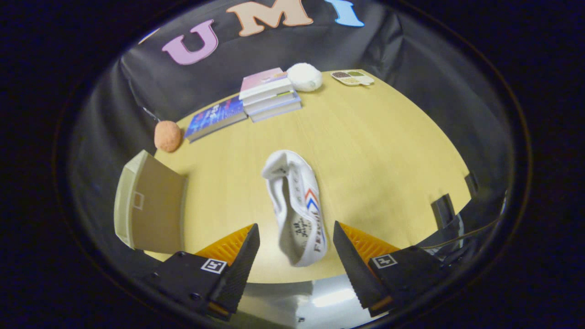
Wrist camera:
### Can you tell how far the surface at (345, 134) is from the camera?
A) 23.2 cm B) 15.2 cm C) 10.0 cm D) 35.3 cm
D

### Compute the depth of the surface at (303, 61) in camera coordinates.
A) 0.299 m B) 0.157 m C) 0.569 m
C

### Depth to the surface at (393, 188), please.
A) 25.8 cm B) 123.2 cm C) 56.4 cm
A

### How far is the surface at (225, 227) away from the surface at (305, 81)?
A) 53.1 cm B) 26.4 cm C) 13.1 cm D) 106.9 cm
A

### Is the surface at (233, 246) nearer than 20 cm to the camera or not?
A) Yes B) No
A

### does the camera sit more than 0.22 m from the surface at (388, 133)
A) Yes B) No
A

